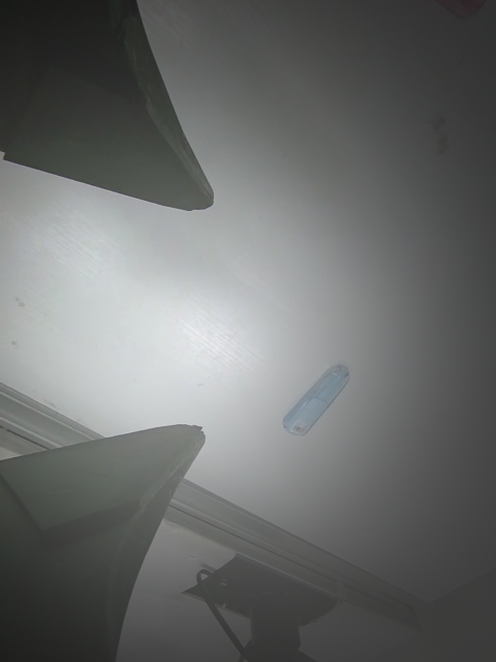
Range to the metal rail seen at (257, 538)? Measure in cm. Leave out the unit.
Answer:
51.4
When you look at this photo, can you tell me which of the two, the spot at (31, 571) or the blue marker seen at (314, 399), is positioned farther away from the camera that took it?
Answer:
blue marker seen at (314, 399)
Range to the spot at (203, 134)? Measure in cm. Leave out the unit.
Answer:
27.0
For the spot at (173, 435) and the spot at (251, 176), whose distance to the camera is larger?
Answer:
spot at (251, 176)
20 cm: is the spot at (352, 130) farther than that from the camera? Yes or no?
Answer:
Yes
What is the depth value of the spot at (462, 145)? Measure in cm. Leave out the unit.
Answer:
28.5
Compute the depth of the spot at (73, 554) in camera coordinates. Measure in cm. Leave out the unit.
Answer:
6.2
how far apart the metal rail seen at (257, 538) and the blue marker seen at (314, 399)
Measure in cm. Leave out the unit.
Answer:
24.5
